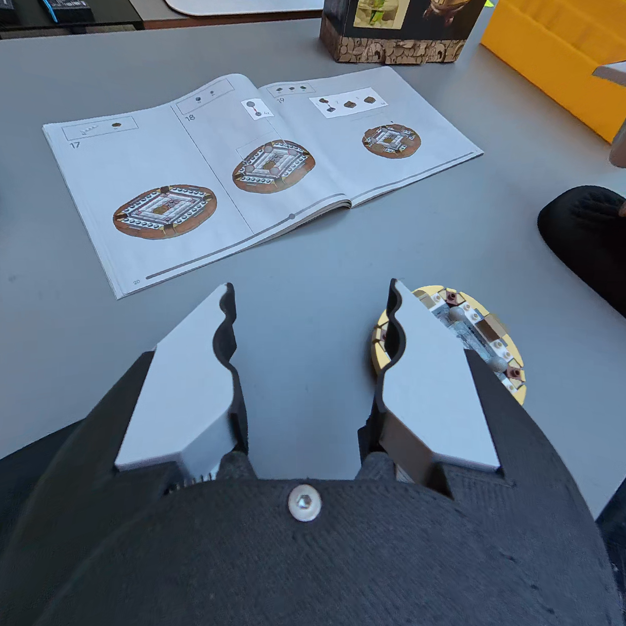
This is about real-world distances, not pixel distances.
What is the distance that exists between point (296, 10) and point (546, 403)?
0.54 meters

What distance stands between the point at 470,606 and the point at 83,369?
19.6 centimetres

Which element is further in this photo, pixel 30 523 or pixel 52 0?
pixel 52 0

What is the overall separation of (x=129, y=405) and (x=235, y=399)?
2.7 cm

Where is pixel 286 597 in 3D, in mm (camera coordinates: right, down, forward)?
(-4, 40, 41)

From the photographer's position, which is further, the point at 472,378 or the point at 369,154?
the point at 369,154

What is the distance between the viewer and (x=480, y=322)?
0.19 meters

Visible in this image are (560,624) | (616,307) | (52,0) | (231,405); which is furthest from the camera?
(52,0)

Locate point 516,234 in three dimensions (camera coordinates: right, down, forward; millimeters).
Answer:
(198, -77, 270)

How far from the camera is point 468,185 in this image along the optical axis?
289 mm

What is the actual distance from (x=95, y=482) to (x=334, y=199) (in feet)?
0.72

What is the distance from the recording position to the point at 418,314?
10.5 cm

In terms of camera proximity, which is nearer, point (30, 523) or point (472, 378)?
point (30, 523)

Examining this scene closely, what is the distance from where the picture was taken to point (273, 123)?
249 mm

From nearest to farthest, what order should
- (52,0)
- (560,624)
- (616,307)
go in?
(560,624) < (616,307) < (52,0)

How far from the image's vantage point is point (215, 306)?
11.1cm

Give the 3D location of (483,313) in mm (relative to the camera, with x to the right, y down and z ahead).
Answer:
(124, 0, 204)

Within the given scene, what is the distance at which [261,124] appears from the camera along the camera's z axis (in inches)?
9.70

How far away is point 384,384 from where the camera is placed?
78 mm

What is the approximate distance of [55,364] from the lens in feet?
0.53

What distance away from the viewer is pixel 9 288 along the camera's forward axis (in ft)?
0.57

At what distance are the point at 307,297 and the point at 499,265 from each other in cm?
17.9
